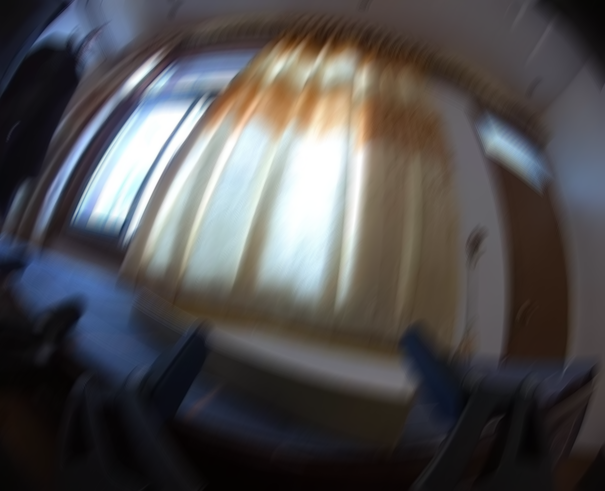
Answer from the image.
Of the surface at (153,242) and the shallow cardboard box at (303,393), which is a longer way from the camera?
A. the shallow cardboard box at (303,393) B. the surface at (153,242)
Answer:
B. the surface at (153,242)
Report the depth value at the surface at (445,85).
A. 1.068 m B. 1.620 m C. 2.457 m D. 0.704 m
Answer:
A. 1.068 m
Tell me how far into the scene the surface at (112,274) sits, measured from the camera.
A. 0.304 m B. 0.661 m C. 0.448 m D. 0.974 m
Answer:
B. 0.661 m
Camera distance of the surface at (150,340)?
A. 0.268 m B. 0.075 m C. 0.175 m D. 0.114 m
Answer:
C. 0.175 m
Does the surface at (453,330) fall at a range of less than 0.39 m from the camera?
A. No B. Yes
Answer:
A. No
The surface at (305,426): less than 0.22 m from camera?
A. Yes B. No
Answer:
A. Yes
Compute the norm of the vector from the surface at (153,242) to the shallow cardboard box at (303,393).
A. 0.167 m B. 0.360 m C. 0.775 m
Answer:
C. 0.775 m
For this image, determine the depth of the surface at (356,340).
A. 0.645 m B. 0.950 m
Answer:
A. 0.645 m
